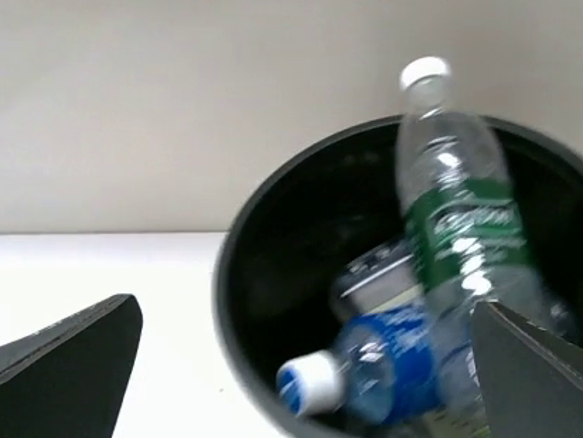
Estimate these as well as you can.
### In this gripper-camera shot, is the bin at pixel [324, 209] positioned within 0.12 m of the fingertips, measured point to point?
no

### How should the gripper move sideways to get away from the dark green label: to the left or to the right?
left

